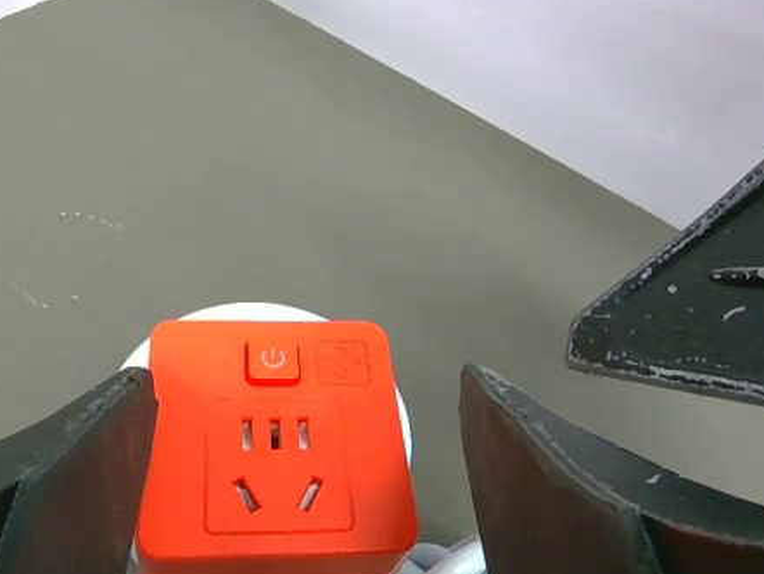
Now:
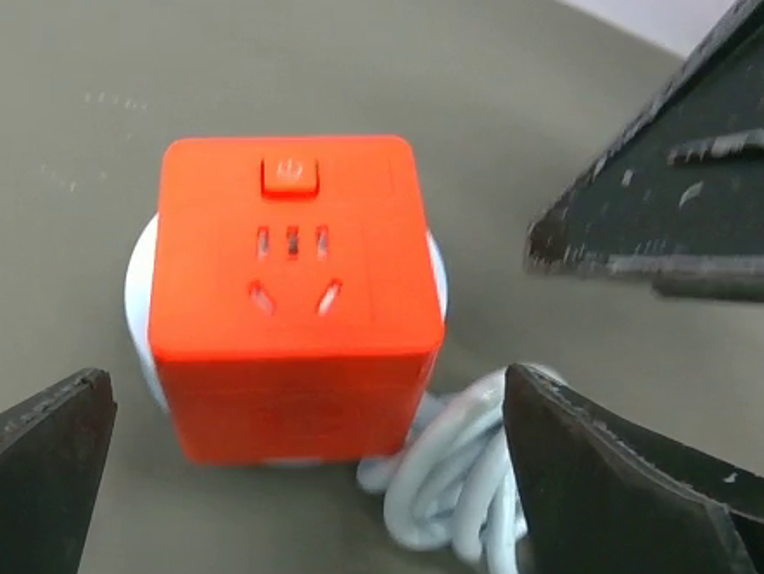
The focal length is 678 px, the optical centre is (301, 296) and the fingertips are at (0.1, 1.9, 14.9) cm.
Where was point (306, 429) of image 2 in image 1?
out of view
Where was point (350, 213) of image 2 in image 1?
[329, 403]
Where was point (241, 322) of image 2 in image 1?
[226, 522]
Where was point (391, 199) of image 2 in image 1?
[368, 389]
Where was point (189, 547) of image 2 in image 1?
out of view
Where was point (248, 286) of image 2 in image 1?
[233, 482]
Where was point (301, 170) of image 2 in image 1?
[284, 358]
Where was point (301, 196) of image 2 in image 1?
[283, 384]
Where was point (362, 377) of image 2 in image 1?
[338, 570]
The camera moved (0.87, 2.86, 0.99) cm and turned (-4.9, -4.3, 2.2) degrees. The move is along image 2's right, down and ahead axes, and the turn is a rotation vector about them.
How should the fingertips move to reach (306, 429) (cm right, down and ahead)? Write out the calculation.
In image 1: out of view, so can't triangulate
Depth ≈ 15.7 cm
Right of the camera = (x − centre x) × depth ÷ focal length = (306 − 301) × 15.7 ÷ 678 = 0.1 cm
Down from the camera = (y − centre y) × depth ÷ focal length = (429 − 296) × 15.7 ÷ 678 = 3.1 cm
From the fingertips = (right, down, depth) − fingertips = (0.1, 3.1, 15.7) − (0.1, 1.9, 14.9) = (0.0, 1.2, 0.8) cm
Between the fingers? maybe
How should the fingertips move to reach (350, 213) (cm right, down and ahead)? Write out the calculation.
In image 1: (329, 403)
Lens distortion: small
Corrected for the turn = (329, 403) rotated by (4.9, 4.3, -2.2) degrees = (383, 343)
Parallax in y = 343 − 213 = 130 px
Pixels from centre = 343 − 296 = 47 px
Depth = (focal length × move down − pixels from centre × move ahead) ÷ parallax = (678 × 2.86 − 47 × 0.99) ÷ 130 = (1939.08 − 46.53) ÷ 130 = 1892.55 ÷ 130 = 14.6 cm
Right of the camera = (x − centre x) × depth ÷ focal length = (350 − 301) × 14.6 ÷ 678 = 1.1 cm
Down from the camera = (y − centre y) × depth ÷ focal length = (213 − 296) × 14.6 ÷ 678 = -1.8 cm
From the fingertips = (right, down, depth) − fingertips = (1.1, -1.8, 14.6) − (0.1, 1.9, 14.9) = (1.0, -3.7, -0.3) cm
Between the fingers? no
